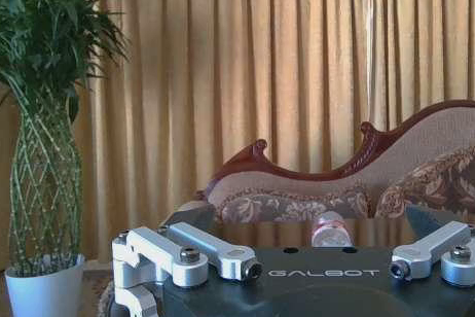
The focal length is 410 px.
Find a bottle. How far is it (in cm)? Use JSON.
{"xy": [328, 231], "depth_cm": 69.4}
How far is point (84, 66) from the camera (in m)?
1.860
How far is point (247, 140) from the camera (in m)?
2.642
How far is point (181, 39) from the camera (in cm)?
261.7
